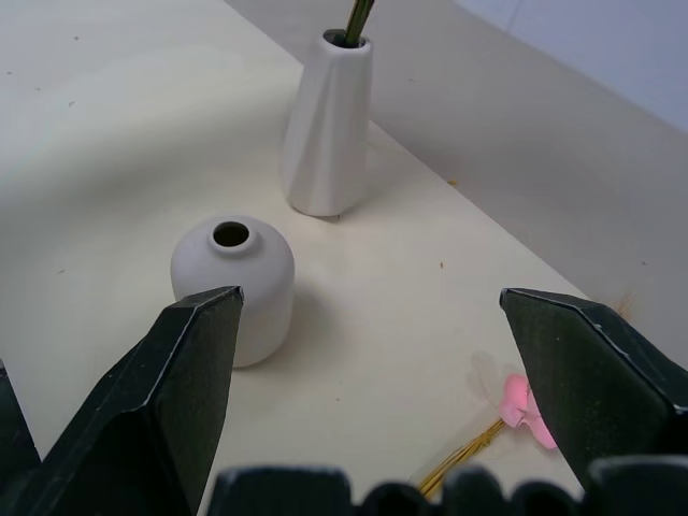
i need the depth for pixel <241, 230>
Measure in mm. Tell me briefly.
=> Along the camera's viewing axis, pixel <241, 230> is 231 millimetres out.
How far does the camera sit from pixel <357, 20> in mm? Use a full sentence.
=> Relative to the camera, pixel <357, 20> sits at a depth of 279 millimetres.
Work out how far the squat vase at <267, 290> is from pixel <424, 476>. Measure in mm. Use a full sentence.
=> In the real scene, the squat vase at <267, 290> and pixel <424, 476> are separated by 147 millimetres, point to point.
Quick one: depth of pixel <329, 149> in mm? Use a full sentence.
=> From where the picture was taken, pixel <329, 149> is about 326 millimetres away.
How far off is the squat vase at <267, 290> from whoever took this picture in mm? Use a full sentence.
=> The distance between the lens and the squat vase at <267, 290> is 228 millimetres.
